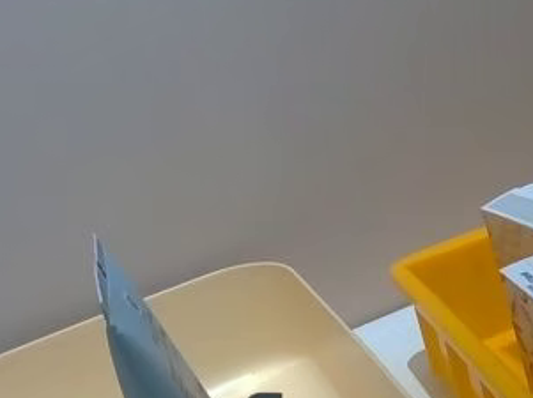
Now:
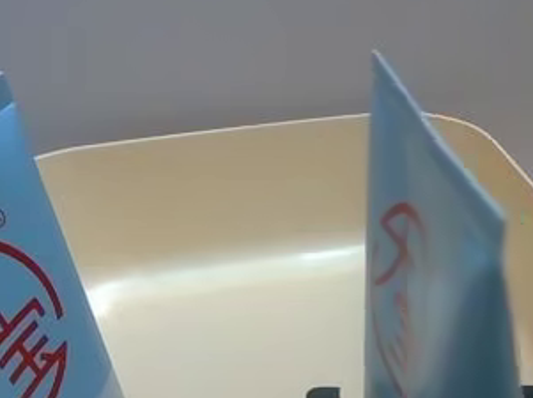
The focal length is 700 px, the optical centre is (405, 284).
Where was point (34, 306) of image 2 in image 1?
out of view
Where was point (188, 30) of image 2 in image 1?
[38, 256]
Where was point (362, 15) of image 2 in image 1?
[171, 208]
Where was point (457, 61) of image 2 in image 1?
[259, 220]
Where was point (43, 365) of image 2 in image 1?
out of view
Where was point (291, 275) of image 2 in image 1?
out of view
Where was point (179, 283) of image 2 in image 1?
out of view
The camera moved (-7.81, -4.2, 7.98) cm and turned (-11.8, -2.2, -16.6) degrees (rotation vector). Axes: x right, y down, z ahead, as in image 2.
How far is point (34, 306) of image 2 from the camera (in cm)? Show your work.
Match in image 1: out of view, so can't triangulate
Depth by eye ≈ 13.5 cm
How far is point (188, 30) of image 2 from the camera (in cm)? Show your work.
Match in image 1: (38, 256)
Lens distortion: small
Without the rotation = (38, 256) rotated by (11.8, 2.2, 16.6) degrees = (100, 8)
Disparity in x = 100 - 188 = -88 px
Pixels from centre = 100 - 405 = -305 px
Depth = (focal length × move right - pixels from centre × move ahead) / disparity = (700 × (-7.81) - (-305) × 7.98) / (-88) = (-5467 - (-2433.9)) / (-88) = -3033.1 / (-88) = 34.5 cm
